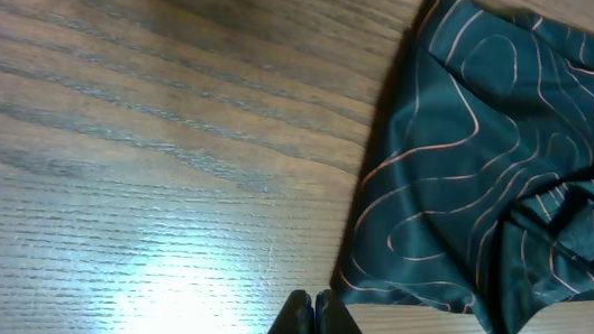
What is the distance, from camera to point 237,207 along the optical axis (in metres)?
0.18

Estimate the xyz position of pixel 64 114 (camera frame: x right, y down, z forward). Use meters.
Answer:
(-0.092, -0.021, 0.150)

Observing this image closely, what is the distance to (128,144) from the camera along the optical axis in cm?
15.9

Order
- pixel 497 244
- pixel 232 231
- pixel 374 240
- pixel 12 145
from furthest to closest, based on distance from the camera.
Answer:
pixel 497 244 > pixel 374 240 > pixel 232 231 > pixel 12 145

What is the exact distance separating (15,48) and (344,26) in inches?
5.26

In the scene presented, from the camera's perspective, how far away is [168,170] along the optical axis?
16.6 centimetres

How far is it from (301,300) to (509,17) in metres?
0.20

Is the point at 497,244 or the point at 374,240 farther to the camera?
the point at 497,244

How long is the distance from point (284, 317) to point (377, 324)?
17.0cm

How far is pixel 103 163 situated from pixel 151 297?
0.223 feet

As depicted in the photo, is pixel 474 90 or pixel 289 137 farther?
pixel 474 90

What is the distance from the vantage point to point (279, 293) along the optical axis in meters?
0.20

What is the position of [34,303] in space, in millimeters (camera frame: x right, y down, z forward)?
(-114, 60, 161)

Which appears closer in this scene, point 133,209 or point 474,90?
point 133,209

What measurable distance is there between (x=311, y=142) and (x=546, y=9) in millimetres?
162

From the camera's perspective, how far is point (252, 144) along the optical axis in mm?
174

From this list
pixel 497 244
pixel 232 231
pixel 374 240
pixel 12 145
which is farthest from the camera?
pixel 497 244

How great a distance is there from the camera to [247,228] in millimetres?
182

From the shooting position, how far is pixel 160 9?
15.2 cm

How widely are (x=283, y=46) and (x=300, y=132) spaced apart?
41 mm

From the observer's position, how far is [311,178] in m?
0.19

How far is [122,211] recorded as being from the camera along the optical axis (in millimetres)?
164

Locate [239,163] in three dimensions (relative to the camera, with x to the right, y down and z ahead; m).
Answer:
(-0.027, -0.002, 0.174)
